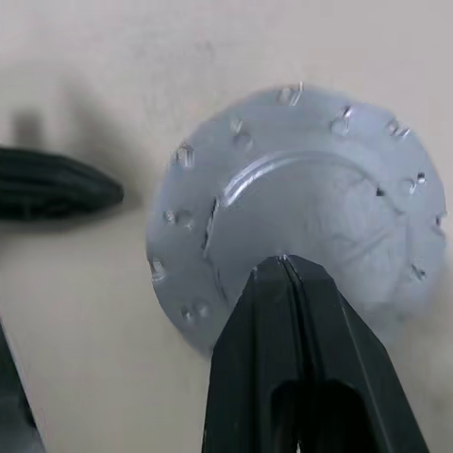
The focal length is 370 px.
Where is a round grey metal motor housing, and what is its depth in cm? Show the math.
Location: (310, 174)
Endpoints: (147, 225), (445, 205)
Span in the image = sqrt((445 - 147)^2 + (225 - 205)^2) = 299 px
Physical span: about 8.7 cm
Distance = focal length * physical span / span in the image = 370 * 8.7 / 299 = 10.8 cm
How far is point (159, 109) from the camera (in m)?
0.219
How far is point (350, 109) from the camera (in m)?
0.104
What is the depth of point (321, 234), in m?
0.104
